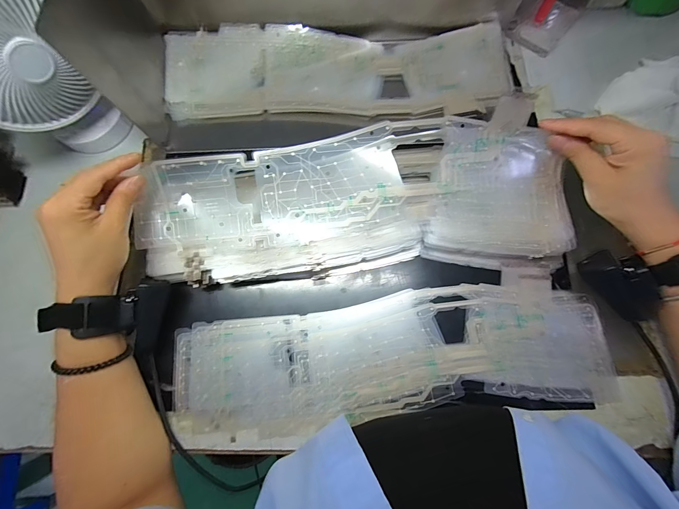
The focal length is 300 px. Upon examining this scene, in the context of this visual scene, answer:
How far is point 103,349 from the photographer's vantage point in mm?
275

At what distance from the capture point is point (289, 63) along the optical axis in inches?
16.26

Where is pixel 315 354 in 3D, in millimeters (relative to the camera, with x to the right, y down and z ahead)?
(-26, 110, 331)

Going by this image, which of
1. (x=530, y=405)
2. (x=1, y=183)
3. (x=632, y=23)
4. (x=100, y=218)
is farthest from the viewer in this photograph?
(x=632, y=23)

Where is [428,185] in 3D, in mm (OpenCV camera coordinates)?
(96, -75, 325)

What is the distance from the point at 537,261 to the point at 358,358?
229 mm

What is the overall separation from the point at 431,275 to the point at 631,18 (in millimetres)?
482

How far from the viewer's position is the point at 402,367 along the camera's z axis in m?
0.325

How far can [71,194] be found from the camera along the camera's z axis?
251 millimetres

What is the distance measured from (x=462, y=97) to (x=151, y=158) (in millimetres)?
422

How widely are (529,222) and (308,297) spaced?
256 millimetres

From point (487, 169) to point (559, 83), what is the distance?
0.711ft

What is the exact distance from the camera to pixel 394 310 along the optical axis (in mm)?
341

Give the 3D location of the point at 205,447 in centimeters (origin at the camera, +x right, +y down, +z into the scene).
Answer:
(-14.0, 20.2, 31.4)

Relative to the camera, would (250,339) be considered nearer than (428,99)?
Yes

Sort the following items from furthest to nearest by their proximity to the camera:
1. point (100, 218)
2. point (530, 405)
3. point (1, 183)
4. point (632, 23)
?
point (632, 23), point (1, 183), point (530, 405), point (100, 218)

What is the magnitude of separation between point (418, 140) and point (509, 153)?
9.5cm

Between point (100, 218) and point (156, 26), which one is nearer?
point (100, 218)

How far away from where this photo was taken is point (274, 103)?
403mm

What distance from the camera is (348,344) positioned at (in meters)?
0.331

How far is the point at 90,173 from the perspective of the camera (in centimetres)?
26.2

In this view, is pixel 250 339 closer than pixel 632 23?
Yes

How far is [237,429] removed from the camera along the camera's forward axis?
318 millimetres
